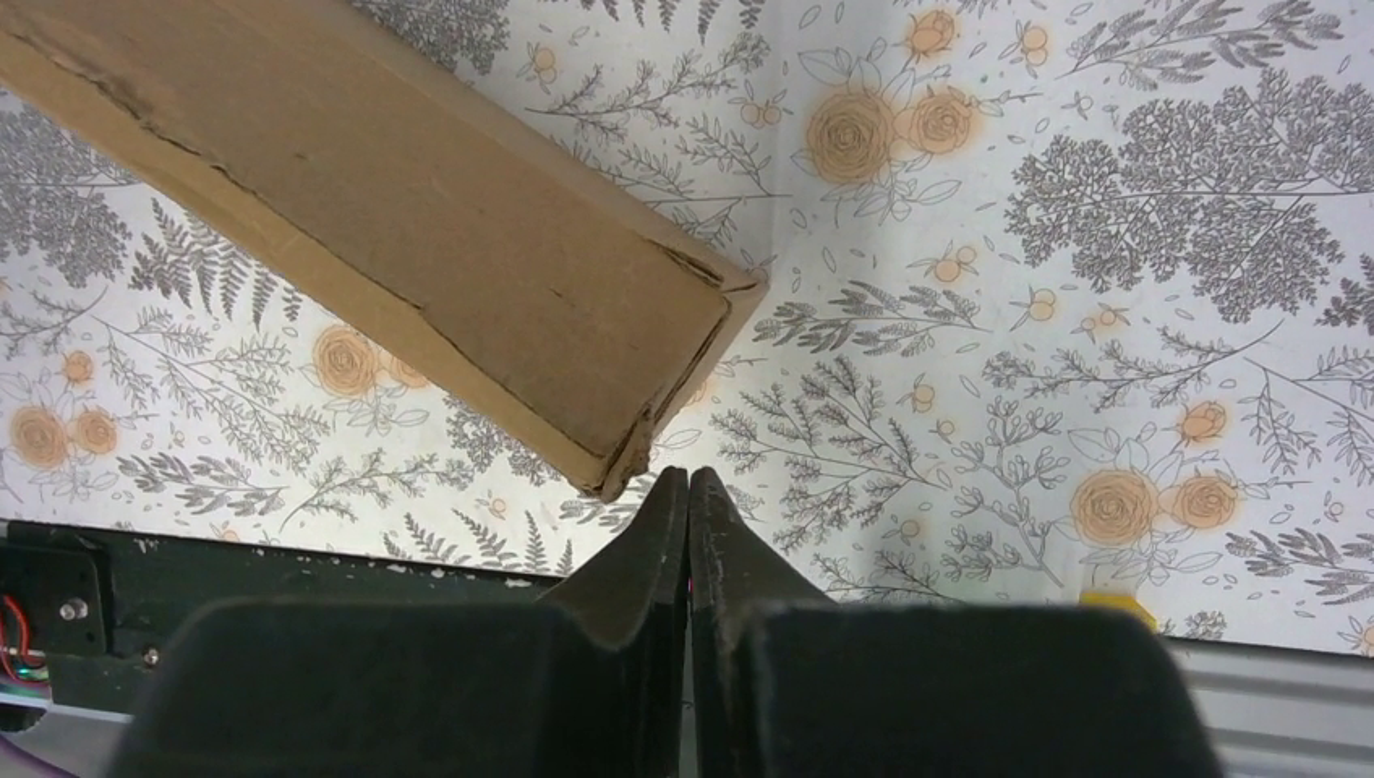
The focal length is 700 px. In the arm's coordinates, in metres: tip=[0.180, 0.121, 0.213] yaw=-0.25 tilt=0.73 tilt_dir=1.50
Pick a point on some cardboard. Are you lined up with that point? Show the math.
Cardboard: at (431, 219)
Where the gripper would land, going straight down: (759, 369)
Offset right in the image ≈ -0.079 m
Offset up in the image ≈ 0.059 m
Image right, in the arm's axes = (cos(yaw), sin(yaw)) = (cos(-0.25), sin(-0.25)) = (0.969, -0.247)
Image up, in the arm's axes = (-sin(yaw), cos(yaw)) = (0.247, 0.969)
Move = offset right × image right + offset up × image up = -0.079 × (0.969, -0.247) + 0.059 × (0.247, 0.969) = (-0.062, 0.077) m
New position = tip + move = (0.180, 0.121) + (-0.062, 0.077) = (0.118, 0.198) m
Length of the move = √((-0.062)² + 0.077²) = 0.099 m
Lined up (within 0.02 m)? 0.099 ≥ 0.02, so no
